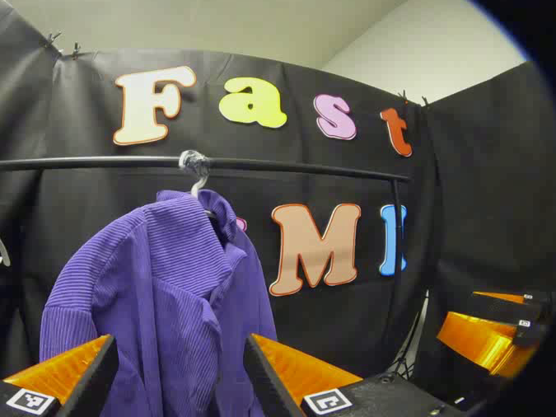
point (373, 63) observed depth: 157 cm
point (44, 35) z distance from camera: 43 cm
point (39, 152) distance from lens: 47 cm
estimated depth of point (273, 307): 69 cm
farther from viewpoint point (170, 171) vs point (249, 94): point (249, 94)
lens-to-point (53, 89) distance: 55 cm
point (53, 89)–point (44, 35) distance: 26 cm
